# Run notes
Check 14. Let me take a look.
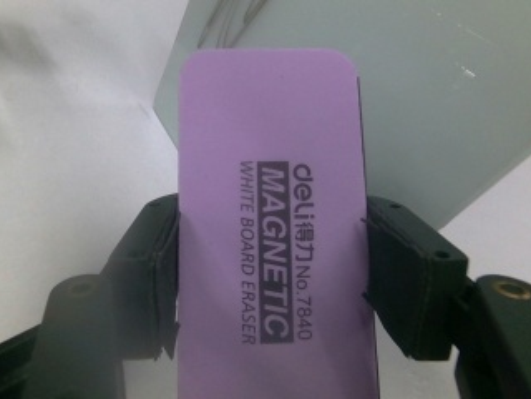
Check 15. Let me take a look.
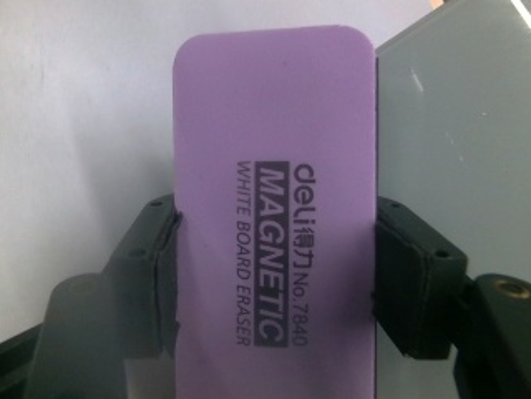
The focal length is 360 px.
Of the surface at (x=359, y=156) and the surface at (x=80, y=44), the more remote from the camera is the surface at (x=80, y=44).
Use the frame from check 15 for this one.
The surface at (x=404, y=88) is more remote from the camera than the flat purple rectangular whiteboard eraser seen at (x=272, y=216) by 2.7 centimetres.
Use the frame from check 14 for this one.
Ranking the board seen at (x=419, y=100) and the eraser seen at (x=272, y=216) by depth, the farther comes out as the board.
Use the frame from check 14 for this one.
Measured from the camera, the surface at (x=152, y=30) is 36.2 centimetres away.
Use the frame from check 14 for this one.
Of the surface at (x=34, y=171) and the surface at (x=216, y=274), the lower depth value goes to the surface at (x=216, y=274).
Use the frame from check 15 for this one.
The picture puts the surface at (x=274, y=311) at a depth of 7.9 centimetres.
